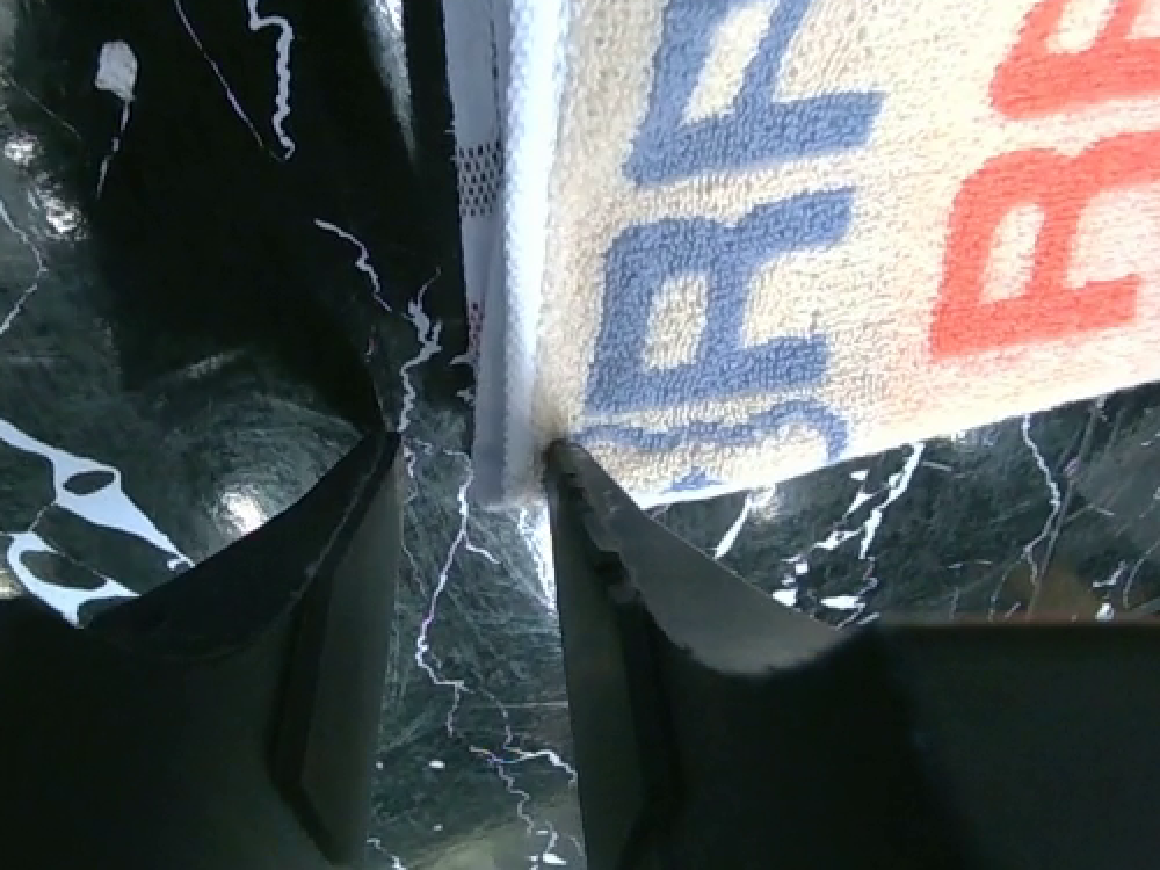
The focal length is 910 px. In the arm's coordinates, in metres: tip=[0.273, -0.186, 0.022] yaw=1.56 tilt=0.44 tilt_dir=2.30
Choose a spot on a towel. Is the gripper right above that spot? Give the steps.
Towel: at (845, 70)
Going straight down, the gripper lands at: (474, 462)
Gap right in the image ~ 0.048 m
Gap up in the image ~ 0.064 m
Image right, in the arm's axes = (cos(yaw), sin(yaw)) = (cos(1.56), sin(1.56)) = (0.011, 1.000)
Image up, in the arm's axes = (-sin(yaw), cos(yaw)) = (-1.000, 0.011)
Move = gap right * image right + gap up * image up = 0.048 * (0.011, 1.000) + 0.064 * (-1.000, 0.011) = (-0.063, 0.049) m
Target = tip + move = (0.273, -0.186) + (-0.063, 0.049) = (0.210, -0.137) m
Length of the move = sqrt((-0.063)**2 + 0.049**2) = 0.080 m
Lined up (within 0.02 m)? 0.080 >= 0.02, so no
